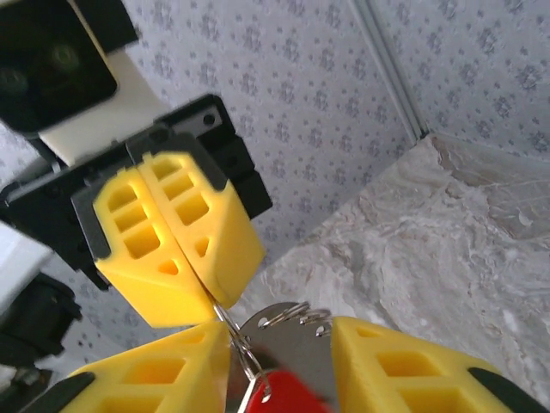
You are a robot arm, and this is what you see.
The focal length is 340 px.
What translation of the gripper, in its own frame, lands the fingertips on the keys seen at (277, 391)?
Left: 0.0 inches, then down: 0.8 inches, then back: 0.1 inches.
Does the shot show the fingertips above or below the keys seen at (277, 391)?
Above.
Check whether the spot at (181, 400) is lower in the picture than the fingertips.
Yes.
